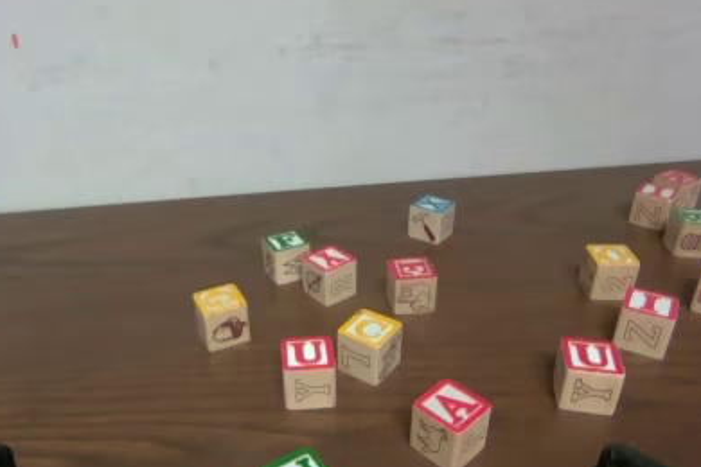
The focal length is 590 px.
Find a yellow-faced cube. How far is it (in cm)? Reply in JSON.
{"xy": [608, 272], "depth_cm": 41.0}
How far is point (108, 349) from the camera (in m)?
0.40
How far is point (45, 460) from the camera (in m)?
0.32
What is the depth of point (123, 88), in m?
0.56
